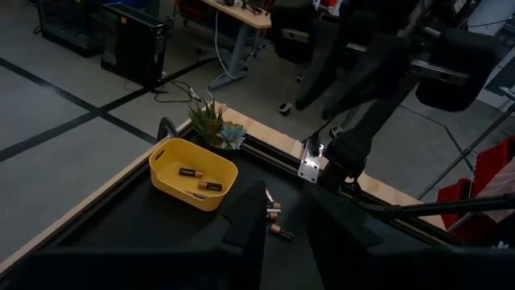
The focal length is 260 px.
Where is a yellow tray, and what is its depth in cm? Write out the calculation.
Location: (161, 161)
Edge pixels: (151, 154), (228, 191)
Apparent span = √((228 − 151)² + (191 − 154)²) = 85 px
Physical span ≈ 16.0 cm
Distance from the camera = focal length × physical span / apparent span = 260 × 16.0 / 85 = 48.9 cm
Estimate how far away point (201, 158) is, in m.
0.533
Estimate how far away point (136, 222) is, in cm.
42.8
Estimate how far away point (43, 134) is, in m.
1.514
